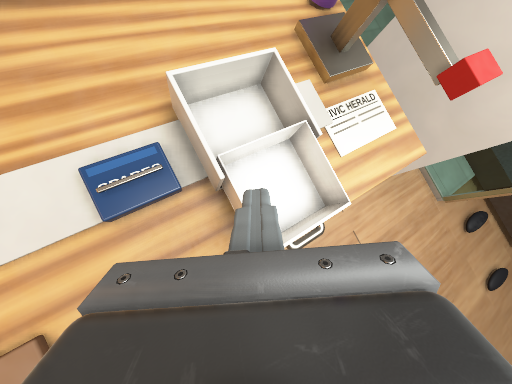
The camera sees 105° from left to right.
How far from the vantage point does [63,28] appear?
34.8cm

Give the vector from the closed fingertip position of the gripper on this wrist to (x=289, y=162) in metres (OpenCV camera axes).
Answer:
(0.067, -0.066, 0.239)

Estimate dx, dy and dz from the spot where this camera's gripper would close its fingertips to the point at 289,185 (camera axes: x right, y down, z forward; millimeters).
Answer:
(66, -19, 229)

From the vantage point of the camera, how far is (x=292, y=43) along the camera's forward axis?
48.9 centimetres

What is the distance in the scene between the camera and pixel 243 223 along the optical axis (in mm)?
116

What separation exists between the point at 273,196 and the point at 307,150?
0.109 metres

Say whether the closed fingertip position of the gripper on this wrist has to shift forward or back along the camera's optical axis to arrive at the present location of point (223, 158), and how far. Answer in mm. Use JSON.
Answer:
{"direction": "forward", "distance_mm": 152}

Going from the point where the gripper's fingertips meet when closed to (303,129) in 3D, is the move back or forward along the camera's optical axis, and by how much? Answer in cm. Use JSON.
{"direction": "forward", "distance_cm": 19.9}

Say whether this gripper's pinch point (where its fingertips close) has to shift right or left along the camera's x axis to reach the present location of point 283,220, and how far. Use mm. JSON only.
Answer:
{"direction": "right", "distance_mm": 51}

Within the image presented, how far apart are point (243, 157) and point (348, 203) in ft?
0.669

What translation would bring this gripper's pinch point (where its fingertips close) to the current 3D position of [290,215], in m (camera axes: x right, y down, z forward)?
(0.066, 0.039, 0.218)

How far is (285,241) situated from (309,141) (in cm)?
18.7

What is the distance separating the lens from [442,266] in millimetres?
1477

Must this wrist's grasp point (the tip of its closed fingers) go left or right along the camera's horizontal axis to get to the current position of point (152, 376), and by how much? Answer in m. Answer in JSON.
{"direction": "left", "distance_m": 0.024}

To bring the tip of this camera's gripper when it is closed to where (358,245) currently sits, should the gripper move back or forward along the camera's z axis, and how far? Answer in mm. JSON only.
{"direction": "back", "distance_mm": 90}

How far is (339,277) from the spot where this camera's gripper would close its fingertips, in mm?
107

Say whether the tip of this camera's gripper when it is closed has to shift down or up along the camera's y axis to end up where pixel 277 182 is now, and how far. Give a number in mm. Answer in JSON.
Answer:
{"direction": "up", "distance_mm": 25}

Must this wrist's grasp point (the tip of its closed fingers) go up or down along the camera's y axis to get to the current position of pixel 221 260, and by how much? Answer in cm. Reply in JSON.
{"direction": "down", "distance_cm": 1.9}

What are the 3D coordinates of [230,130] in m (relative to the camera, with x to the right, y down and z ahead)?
(-0.050, -0.121, 0.390)

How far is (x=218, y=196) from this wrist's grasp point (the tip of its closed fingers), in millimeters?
214
